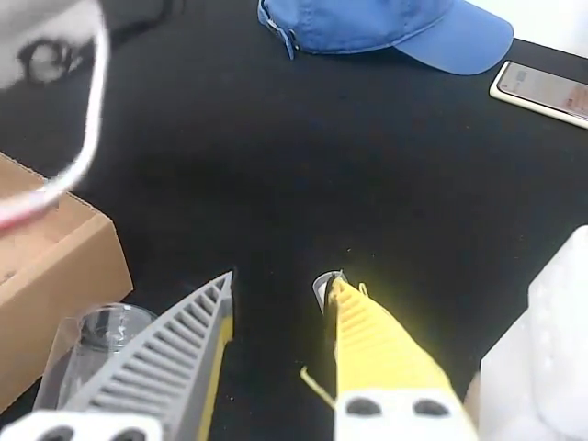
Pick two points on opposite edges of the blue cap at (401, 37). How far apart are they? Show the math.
Physical size ~ 26.1 cm
Edge pixels: (279, 37), (512, 37)
Size in the image = 512 - 279 = 233 px
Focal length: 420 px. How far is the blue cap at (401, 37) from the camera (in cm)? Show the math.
Distance = focal length * physical size / size in the image = 420 * 26.1 / 233 = 47.0 cm
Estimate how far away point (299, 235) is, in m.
0.264
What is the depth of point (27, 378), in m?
0.184
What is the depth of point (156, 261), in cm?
24.3
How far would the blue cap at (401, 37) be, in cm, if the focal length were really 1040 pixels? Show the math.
Distance = focal length * physical size / size in the image = 1040 * 26.1 / 233 = 116.5 cm
